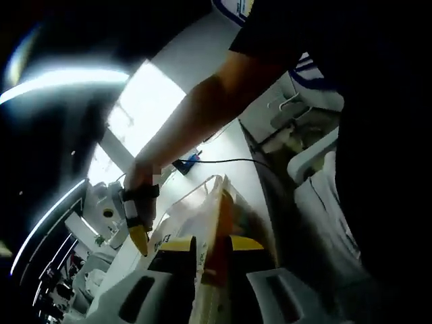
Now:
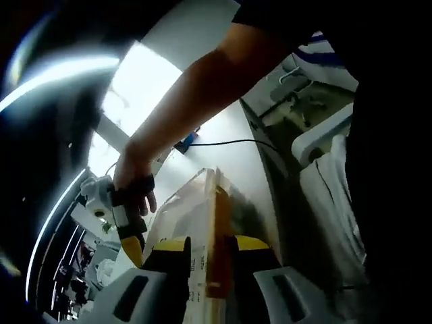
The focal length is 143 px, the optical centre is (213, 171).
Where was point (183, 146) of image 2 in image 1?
[185, 167]
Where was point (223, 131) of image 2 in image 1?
[224, 154]
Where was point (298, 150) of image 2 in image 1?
[293, 169]
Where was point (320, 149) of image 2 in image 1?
[314, 168]
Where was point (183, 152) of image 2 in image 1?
[185, 174]
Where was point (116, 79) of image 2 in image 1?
[124, 95]
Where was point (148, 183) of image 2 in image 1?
[155, 189]
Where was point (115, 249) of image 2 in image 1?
[107, 261]
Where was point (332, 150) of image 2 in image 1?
[324, 166]
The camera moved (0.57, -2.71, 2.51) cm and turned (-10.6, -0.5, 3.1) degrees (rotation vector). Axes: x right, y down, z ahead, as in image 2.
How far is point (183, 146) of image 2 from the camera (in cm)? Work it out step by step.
Same point in image 1: (185, 167)
Lens distortion: small
Without the rotation = (185, 167) rotated by (10.6, 0.5, -3.1) degrees = (185, 142)
Disparity in y = 142 − 146 = -4 px, too small to triangulate
Estimated depth ≈ 95.1 cm
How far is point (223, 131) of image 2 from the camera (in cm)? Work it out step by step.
Same point in image 1: (224, 154)
Lens distortion: small
Without the rotation = (224, 154) rotated by (10.6, 0.5, -3.1) degrees = (224, 126)
Disparity in y = 126 − 131 = -5 px, too small to triangulate
Estimated depth ≈ 59.0 cm
